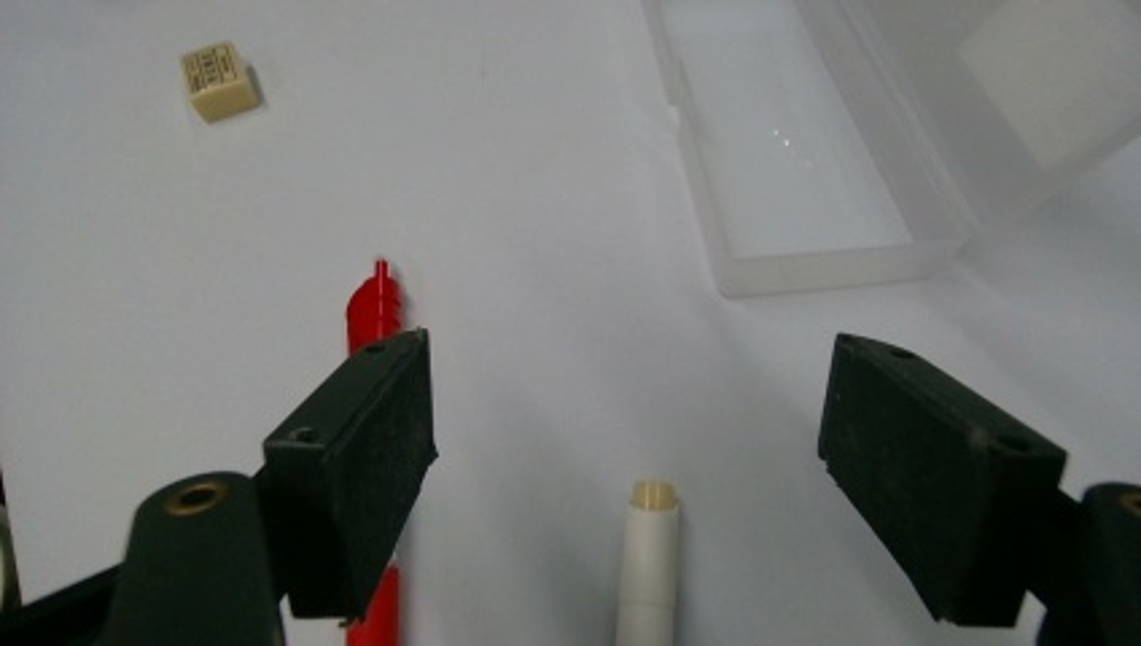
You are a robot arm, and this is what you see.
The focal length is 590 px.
To fit around the small beige eraser at (219, 87), the fingers should spread 2 cm.
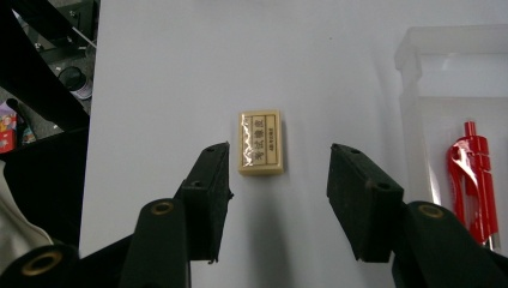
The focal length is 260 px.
To fit around the small cream eraser, the fingers should spread 2 cm.
